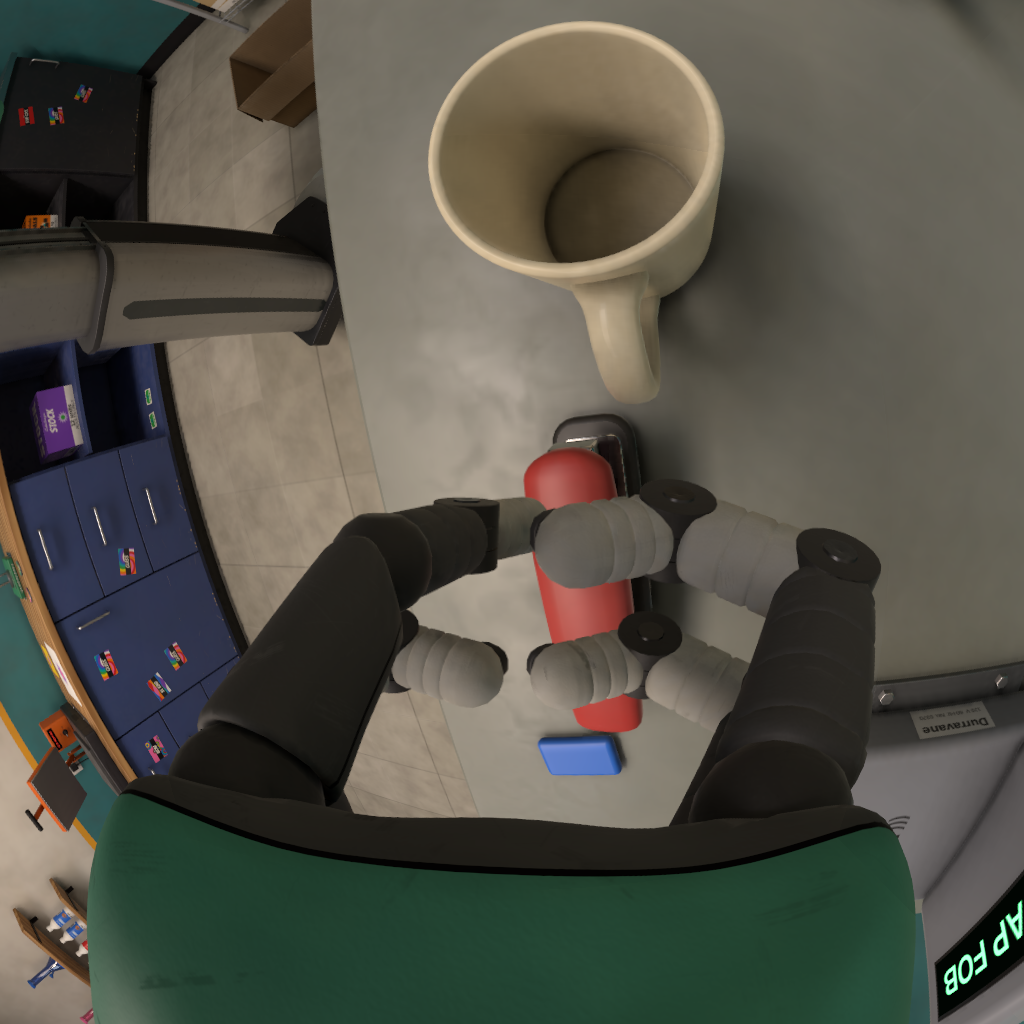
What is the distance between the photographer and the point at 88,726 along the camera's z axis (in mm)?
1210

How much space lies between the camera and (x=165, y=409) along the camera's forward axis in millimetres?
1633

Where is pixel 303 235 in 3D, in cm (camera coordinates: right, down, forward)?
(-53.9, -71.5, 102.2)

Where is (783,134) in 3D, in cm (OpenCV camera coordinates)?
(11.6, -16.1, 13.7)

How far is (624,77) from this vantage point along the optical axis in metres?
0.102

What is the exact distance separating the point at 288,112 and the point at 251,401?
0.986 meters

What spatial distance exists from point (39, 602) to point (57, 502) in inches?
13.88

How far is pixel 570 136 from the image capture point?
147 millimetres

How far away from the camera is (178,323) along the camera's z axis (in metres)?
0.719

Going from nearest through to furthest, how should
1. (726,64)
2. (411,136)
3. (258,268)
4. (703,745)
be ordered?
1. (726,64)
2. (411,136)
3. (703,745)
4. (258,268)

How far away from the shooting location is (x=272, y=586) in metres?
1.730

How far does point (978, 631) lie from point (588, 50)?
303 millimetres

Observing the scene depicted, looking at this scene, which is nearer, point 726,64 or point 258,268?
point 726,64

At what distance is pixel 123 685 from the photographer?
131.2 centimetres

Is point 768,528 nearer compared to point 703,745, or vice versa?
point 768,528

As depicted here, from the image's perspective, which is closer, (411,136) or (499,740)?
(411,136)

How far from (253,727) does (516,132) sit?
17.9cm

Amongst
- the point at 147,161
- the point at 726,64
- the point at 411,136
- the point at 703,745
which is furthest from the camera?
the point at 147,161

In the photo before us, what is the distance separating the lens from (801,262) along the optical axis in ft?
0.510

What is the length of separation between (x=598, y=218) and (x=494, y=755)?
327 mm

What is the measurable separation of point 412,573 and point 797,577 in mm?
65

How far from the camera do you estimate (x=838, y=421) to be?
17.0cm

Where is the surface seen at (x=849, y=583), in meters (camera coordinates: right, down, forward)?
(0.055, 0.012, 0.064)
